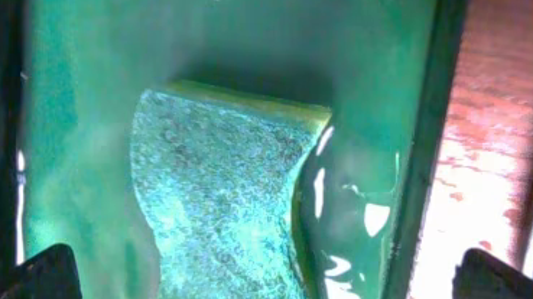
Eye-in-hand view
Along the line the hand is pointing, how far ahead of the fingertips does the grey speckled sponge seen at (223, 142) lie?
7.1 cm in the pointing direction.
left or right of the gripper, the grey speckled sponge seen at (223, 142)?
Left, no doubt.
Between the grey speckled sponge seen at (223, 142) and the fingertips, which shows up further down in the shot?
The fingertips are further down in the shot.
